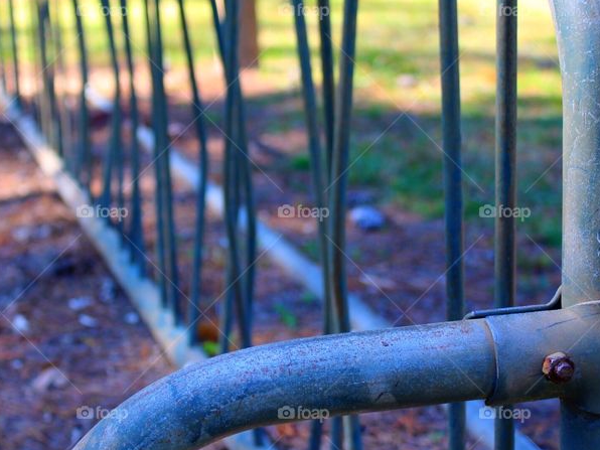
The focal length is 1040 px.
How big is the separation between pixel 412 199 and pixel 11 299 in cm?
160

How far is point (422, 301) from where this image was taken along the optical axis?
10.5ft

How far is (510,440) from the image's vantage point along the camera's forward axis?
136 centimetres

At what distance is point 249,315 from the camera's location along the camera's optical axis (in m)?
2.35

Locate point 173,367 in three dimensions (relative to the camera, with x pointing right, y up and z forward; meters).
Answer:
(-0.36, -0.41, 2.93)

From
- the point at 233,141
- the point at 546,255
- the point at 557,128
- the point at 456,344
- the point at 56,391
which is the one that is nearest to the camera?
the point at 456,344

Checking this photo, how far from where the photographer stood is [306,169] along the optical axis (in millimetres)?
4624

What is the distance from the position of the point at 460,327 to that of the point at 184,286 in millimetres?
2605

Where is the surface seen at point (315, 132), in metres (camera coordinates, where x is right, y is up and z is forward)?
(0.03, 0.18, 1.96)

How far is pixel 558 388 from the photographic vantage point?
0.87 metres

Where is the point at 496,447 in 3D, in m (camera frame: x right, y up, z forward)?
(0.26, -0.29, 1.37)

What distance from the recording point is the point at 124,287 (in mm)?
3421

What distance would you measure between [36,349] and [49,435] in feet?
1.79

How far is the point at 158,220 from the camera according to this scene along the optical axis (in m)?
3.01

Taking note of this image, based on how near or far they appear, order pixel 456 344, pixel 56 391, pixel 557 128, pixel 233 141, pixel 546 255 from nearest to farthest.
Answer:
pixel 456 344, pixel 233 141, pixel 56 391, pixel 546 255, pixel 557 128

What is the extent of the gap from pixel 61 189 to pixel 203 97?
5.74 ft

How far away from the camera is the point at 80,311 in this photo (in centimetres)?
342

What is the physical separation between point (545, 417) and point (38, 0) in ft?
10.2

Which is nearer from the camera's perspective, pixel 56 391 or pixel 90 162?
pixel 56 391

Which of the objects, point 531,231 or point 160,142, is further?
point 531,231

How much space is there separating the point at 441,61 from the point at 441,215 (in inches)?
94.4

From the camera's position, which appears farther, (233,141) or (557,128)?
(557,128)

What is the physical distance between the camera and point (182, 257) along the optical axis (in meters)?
3.72
